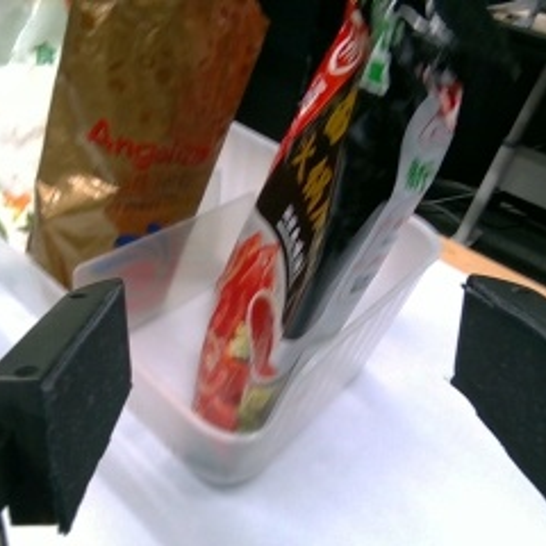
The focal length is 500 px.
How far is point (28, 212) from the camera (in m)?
0.265
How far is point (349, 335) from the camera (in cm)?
17.1
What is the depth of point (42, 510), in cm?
6.8
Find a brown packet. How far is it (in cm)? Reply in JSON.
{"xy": [158, 55], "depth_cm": 19.7}
